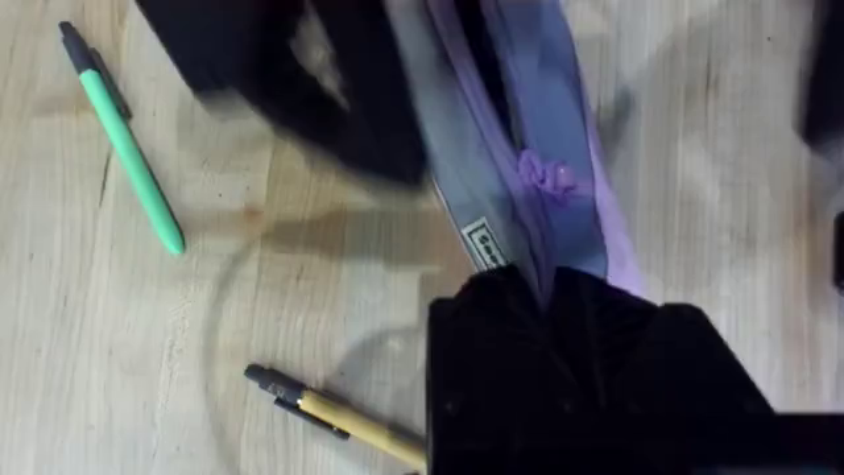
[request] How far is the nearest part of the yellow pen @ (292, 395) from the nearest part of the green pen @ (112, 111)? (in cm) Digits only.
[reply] 7.2
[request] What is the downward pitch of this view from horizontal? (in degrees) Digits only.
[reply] 84
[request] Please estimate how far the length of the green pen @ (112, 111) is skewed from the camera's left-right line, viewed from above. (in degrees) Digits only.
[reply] 63
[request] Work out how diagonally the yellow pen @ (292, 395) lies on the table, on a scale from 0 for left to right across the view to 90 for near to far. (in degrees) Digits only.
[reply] 27
